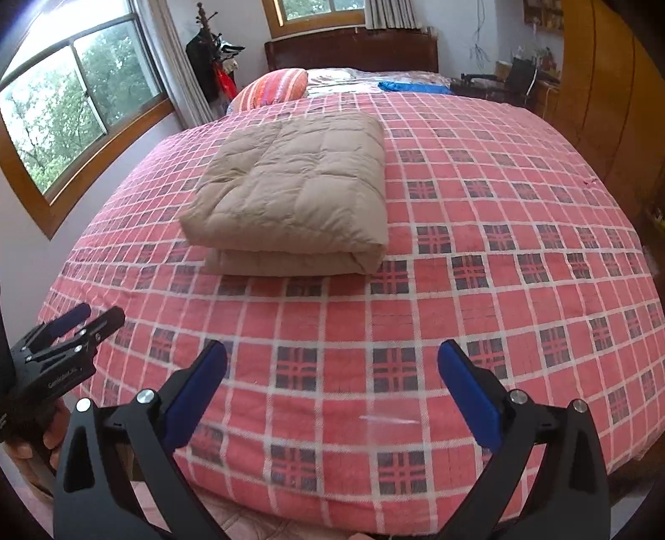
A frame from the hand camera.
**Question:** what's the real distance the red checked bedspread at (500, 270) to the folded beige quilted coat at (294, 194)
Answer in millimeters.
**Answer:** approx. 245 mm

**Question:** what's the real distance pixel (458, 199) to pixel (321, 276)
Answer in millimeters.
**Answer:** approx. 225 mm

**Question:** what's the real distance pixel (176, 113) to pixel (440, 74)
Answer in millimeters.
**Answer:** approx. 2564 mm

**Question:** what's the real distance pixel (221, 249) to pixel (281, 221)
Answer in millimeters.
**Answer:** approx. 102 mm

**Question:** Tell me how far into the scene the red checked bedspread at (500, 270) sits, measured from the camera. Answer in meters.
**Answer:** approx. 0.258 m

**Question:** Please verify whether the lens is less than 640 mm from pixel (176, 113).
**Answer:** no

